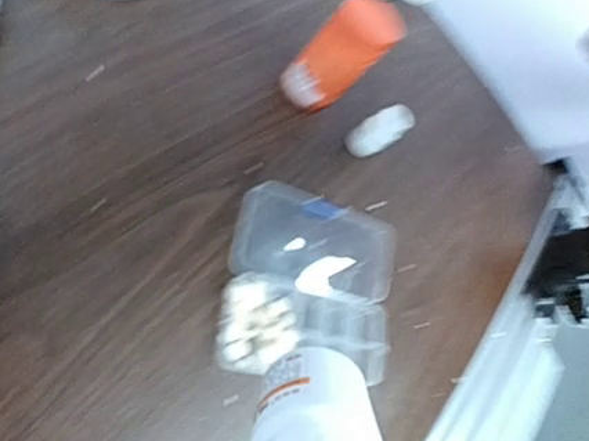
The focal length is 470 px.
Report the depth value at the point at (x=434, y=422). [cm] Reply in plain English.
I'd say 38cm.
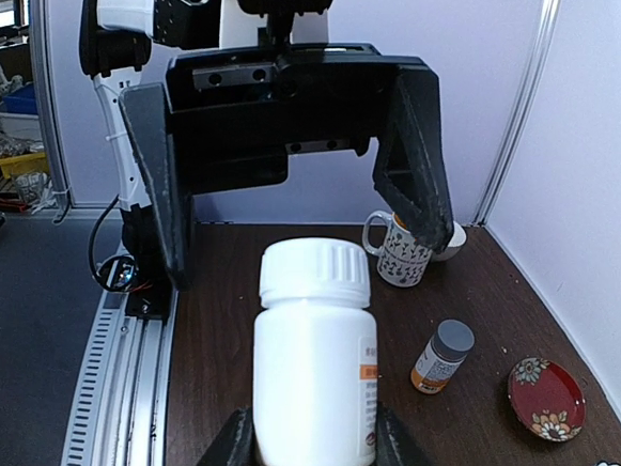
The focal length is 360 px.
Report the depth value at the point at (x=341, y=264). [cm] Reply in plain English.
I'd say 9cm.
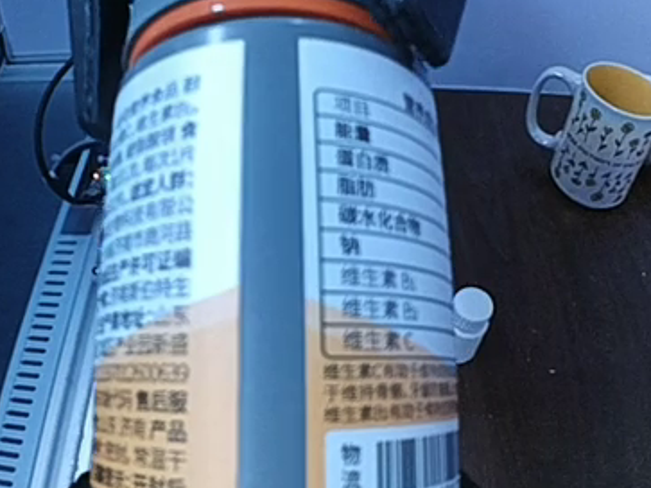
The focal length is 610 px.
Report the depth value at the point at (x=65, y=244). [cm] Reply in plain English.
I'd say 50cm.
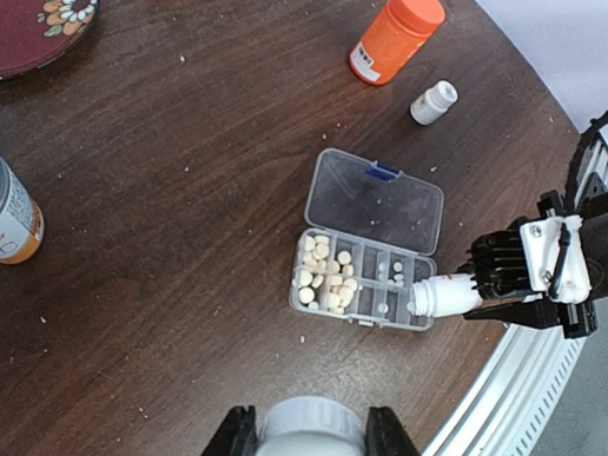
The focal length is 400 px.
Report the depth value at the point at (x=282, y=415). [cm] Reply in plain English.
I'd say 9cm.
